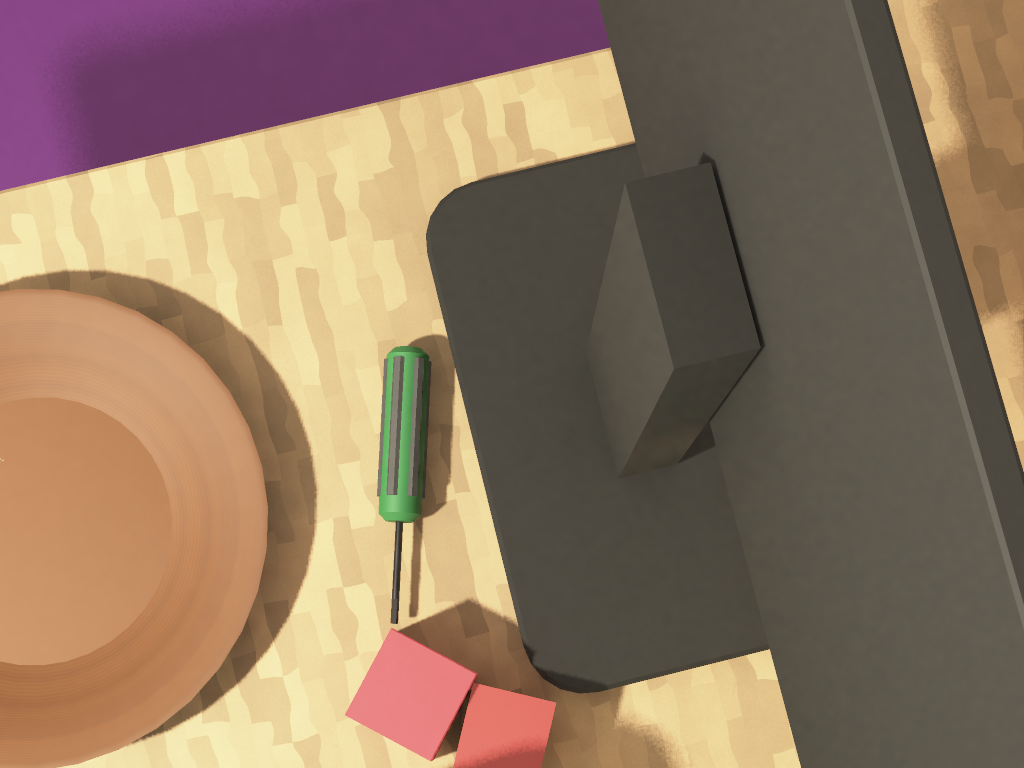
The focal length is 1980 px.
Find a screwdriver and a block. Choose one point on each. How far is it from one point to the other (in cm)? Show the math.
Screwdriver: at (403, 446), depth ≈ 81.2 cm
Block: at (504, 730), depth ≈ 77.9 cm
Difference across the image ≈ 11.8 cm
Depth difference = 81.2 - 77.9 = 3.3 cm
Distance = √(difference across the image² + depth difference²) = √(11.8² + 3.3²) = 12.3 cm
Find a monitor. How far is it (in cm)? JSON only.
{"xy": [791, 374], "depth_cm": 52.5}
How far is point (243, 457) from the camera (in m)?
0.81
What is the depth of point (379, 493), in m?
0.81
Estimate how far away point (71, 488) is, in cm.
82.3
